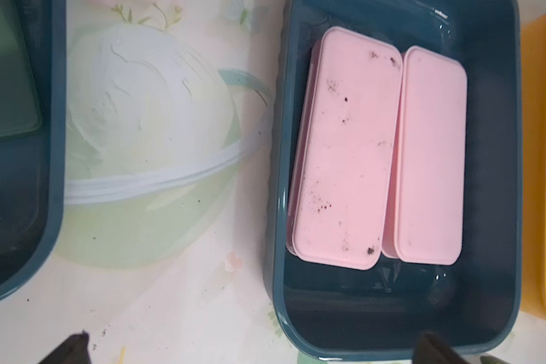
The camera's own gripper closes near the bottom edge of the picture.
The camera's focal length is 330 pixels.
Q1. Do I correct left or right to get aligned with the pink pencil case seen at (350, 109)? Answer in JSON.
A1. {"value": "right"}

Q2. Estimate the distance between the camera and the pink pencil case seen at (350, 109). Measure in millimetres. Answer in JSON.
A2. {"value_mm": 310}

